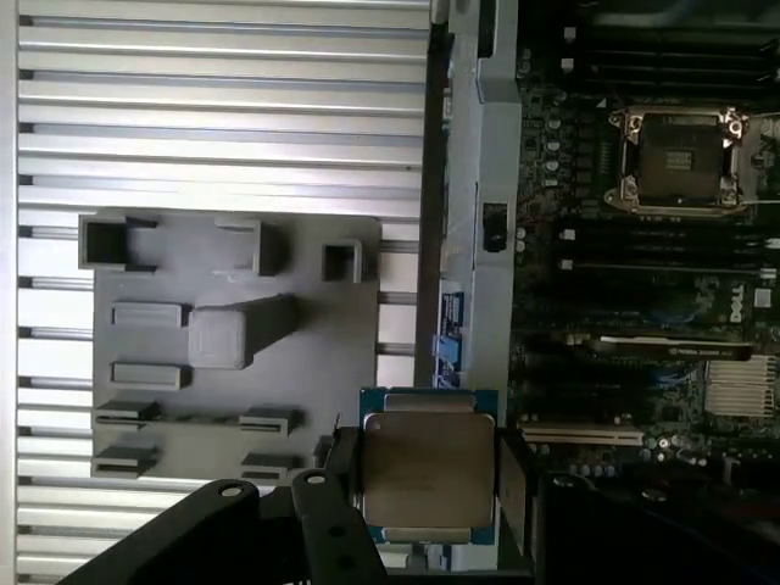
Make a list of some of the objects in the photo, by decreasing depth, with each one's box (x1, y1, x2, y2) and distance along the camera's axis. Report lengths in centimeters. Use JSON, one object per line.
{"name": "green computer motherboard", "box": [509, 35, 780, 478], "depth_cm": 34.6}
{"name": "silver heatsink", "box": [704, 356, 776, 418], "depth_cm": 34.4}
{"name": "black RAM slot", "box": [570, 263, 765, 279], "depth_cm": 34.2}
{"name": "black RAM slot", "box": [556, 238, 778, 260], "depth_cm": 34.2}
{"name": "black RAM slot", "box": [557, 241, 770, 263], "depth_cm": 34.1}
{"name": "black RAM slot", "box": [559, 247, 764, 273], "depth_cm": 34.0}
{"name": "black RAM slot", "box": [557, 221, 776, 244], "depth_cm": 33.9}

